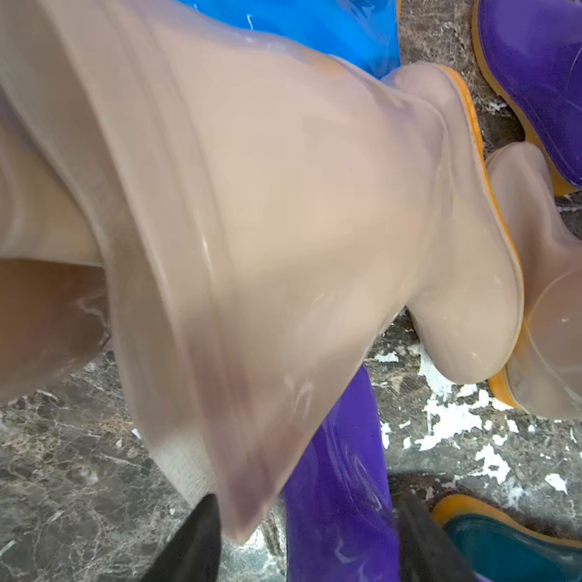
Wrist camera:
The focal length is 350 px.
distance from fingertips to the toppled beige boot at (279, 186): 83 millimeters
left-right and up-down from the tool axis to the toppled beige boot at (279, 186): 8 millimeters to the left, 74 millimeters up
